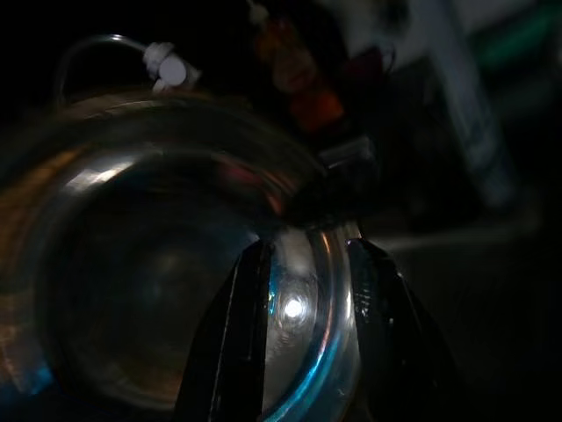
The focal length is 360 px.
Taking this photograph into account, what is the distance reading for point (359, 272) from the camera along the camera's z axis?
0.322ft

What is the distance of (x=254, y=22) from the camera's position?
61.5 cm

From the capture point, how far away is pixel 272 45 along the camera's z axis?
1.978ft

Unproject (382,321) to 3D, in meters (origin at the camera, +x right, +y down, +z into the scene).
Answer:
(0.023, 0.026, 0.080)

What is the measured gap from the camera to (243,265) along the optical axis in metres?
0.09

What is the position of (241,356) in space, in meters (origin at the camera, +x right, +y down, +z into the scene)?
(-0.008, 0.029, 0.069)

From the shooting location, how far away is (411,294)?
0.270ft

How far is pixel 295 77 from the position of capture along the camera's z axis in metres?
0.62

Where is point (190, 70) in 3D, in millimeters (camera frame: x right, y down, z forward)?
(-99, -146, 382)

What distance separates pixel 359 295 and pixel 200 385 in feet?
0.16

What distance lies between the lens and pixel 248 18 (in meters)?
0.63

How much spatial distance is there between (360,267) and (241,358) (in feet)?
0.14

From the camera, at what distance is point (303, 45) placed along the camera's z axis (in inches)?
24.20

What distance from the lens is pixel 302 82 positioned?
2.050ft
